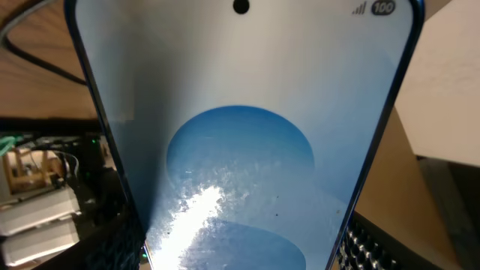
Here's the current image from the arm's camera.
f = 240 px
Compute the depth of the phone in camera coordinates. approximately 65mm
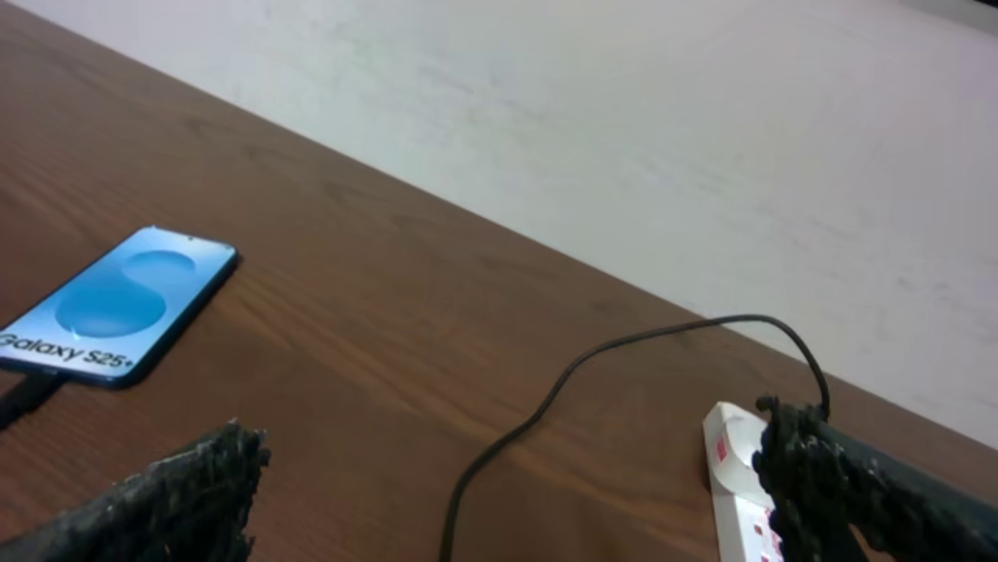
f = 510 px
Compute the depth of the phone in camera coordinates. approximately 288mm
